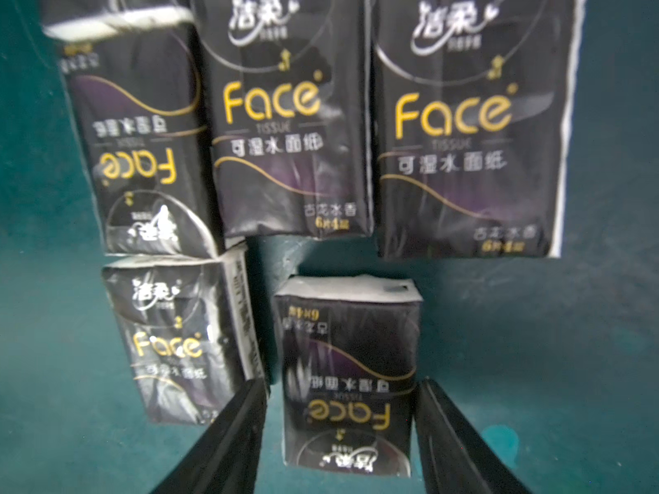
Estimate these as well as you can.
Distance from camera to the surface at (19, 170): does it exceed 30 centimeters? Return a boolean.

false

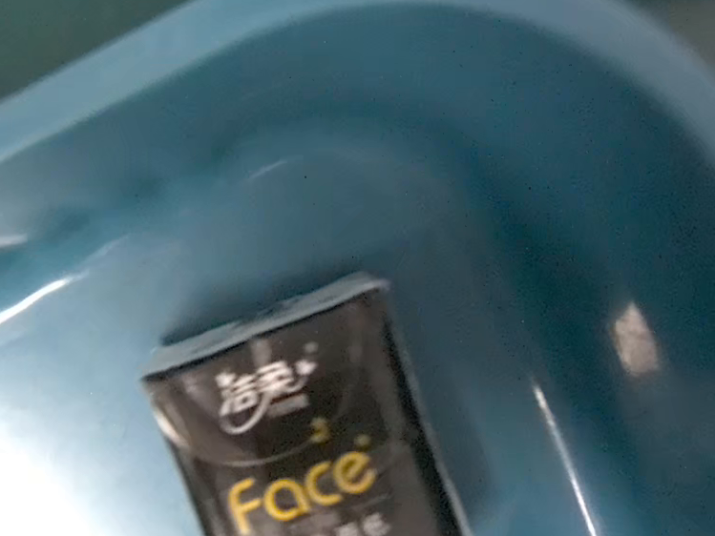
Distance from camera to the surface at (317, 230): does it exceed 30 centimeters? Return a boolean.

false

